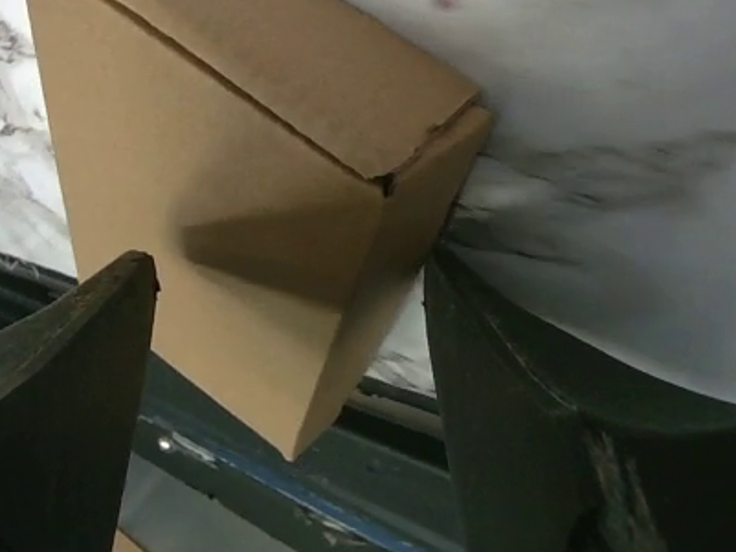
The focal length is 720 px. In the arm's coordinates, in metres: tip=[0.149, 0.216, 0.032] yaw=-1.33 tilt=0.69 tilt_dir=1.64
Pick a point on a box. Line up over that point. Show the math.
Box: at (248, 134)
Spot straight below the gripper: (287, 265)
Error right in the picture ≈ 0.001 m
Error up in the picture ≈ 0.043 m
Picture right, in the arm's axes = (cos(yaw), sin(yaw)) = (cos(-1.33), sin(-1.33)) = (0.238, -0.971)
Picture up, in the arm's axes = (-sin(yaw), cos(yaw)) = (0.971, 0.238)
Move = error right × picture right + error up × picture up = 0.001 × (0.238, -0.971) + 0.043 × (0.971, 0.238) = (0.042, 0.009) m
Goal = tip + move = (0.149, 0.216) + (0.042, 0.009) = (0.191, 0.225) m
Length of the move = √(0.042² + 0.009²) = 0.043 m
Already lined up (within 0.02 m)? 0.043 ≥ 0.02, so no
